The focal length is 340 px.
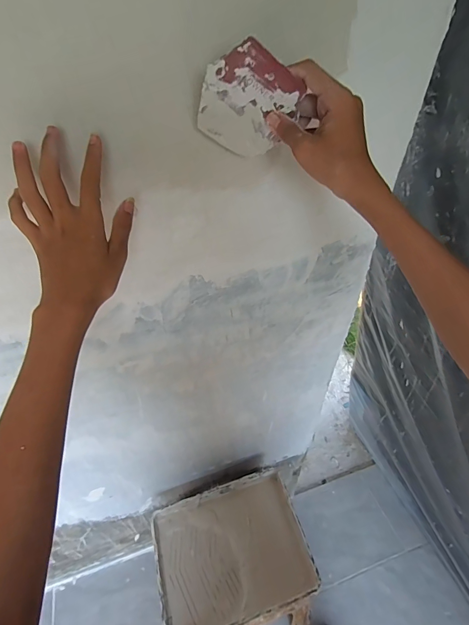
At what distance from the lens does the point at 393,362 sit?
90.0cm

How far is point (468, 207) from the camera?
0.516 m

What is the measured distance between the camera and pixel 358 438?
4.822 feet

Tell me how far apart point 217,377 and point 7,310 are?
0.378 metres

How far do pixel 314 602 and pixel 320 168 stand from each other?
1.317m

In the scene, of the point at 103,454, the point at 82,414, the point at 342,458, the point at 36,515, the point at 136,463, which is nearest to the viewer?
the point at 36,515

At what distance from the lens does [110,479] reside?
0.806 m

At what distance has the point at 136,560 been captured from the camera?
1157 millimetres

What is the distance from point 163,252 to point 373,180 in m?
0.263

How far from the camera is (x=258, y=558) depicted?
809 mm

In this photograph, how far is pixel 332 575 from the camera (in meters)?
1.141

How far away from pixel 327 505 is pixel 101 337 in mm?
1166

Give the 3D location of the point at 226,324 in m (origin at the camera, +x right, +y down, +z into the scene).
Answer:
(-0.013, 0.020, 0.575)

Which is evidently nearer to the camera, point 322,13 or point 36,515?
point 36,515

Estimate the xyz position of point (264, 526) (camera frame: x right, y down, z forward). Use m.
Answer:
(0.073, 0.535, 0.850)

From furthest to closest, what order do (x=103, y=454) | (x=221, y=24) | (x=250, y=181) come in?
(x=103, y=454) → (x=250, y=181) → (x=221, y=24)

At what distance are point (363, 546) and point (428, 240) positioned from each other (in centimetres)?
126.8

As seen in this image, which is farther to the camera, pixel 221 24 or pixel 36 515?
pixel 221 24

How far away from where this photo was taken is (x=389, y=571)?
112.9 centimetres

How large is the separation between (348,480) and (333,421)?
270 mm

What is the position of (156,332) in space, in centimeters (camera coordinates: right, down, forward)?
(-12.2, 3.1, 53.2)

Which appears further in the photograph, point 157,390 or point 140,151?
point 157,390

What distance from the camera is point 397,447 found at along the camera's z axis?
111.4cm
